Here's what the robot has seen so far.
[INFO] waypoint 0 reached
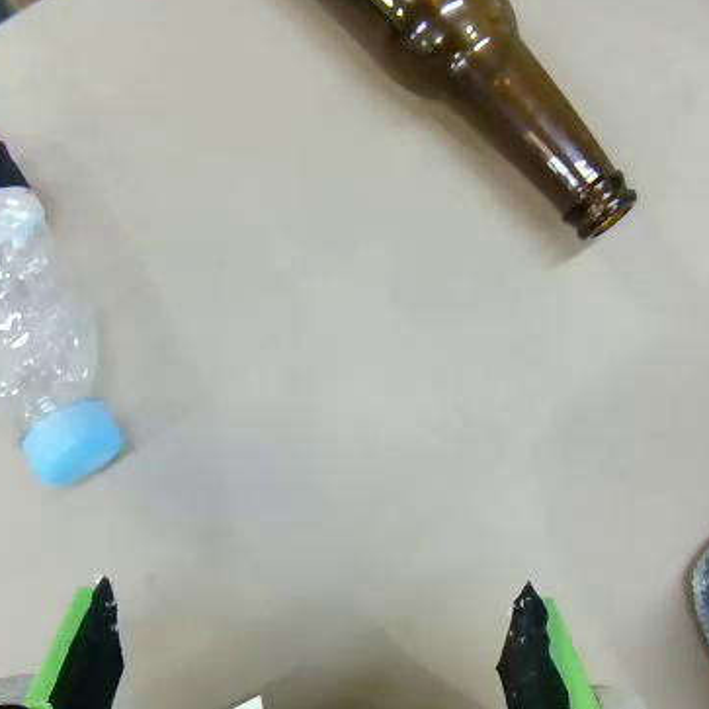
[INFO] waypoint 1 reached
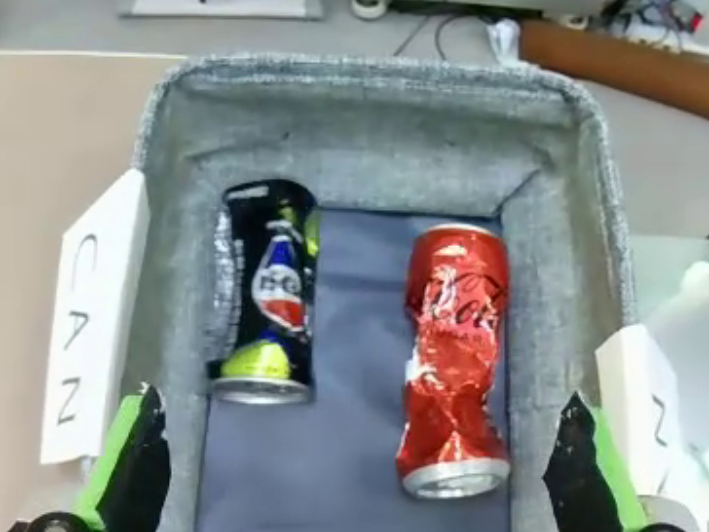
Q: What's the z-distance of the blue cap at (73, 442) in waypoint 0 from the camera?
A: 22.2 cm
